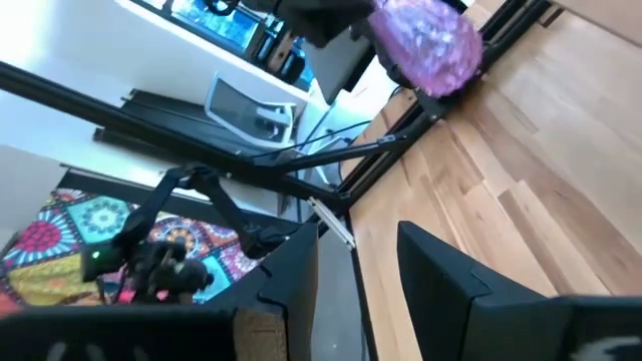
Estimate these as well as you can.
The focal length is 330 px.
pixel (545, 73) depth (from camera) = 0.481 m
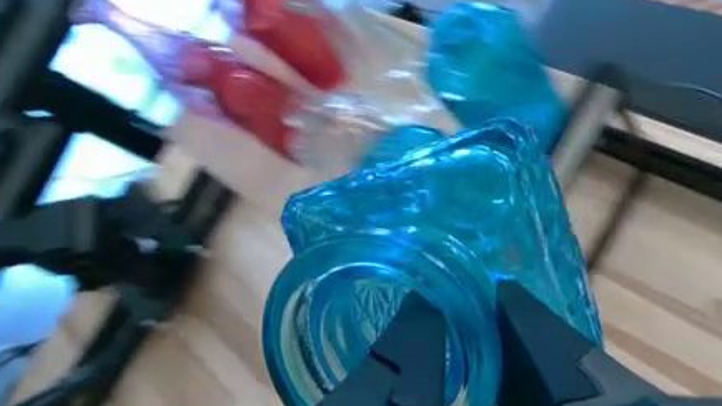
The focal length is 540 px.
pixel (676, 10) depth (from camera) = 1.304 m
